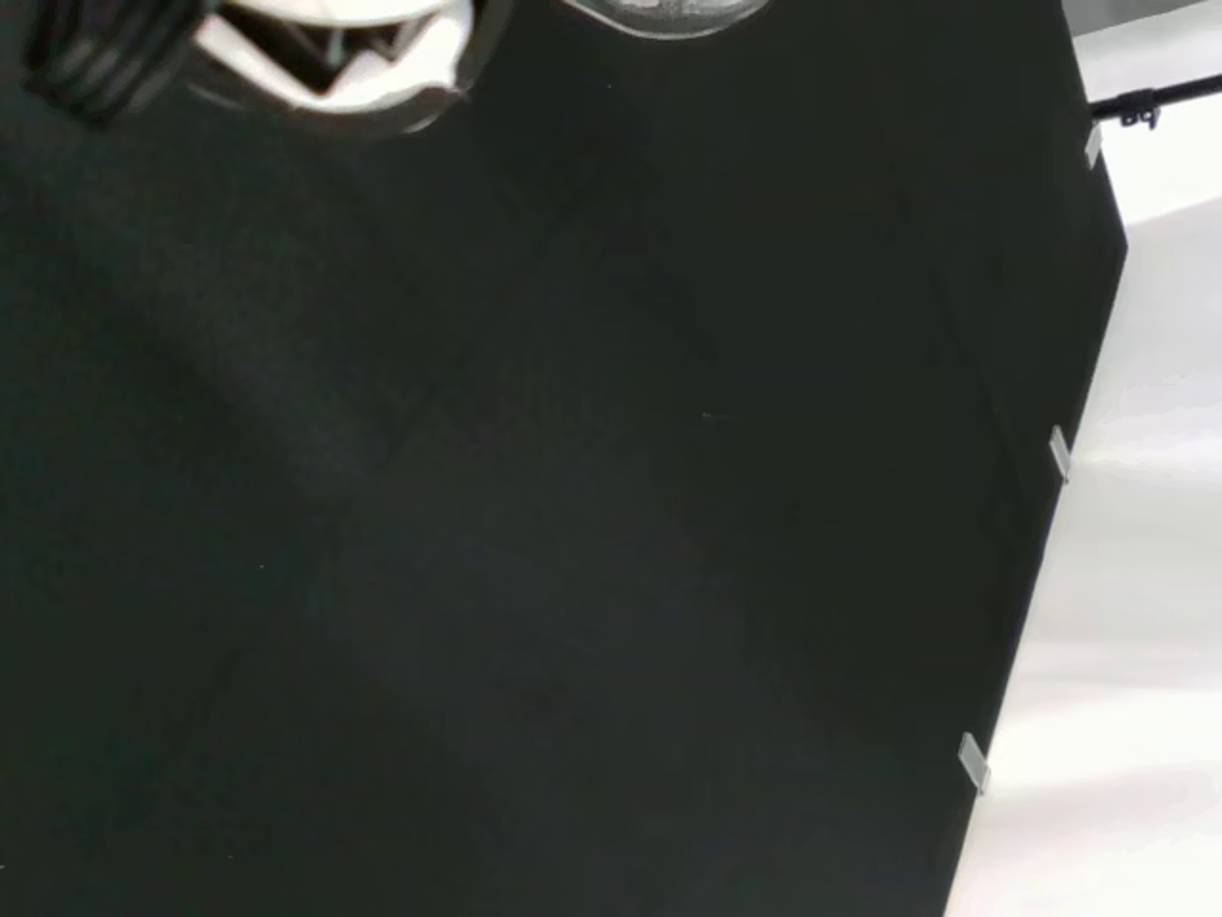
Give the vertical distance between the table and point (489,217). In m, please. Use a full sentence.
Measured up from the table, point (489,217) is at 0.000 meters.
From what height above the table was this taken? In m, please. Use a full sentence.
The lens's height over the table is 0.291 meters.
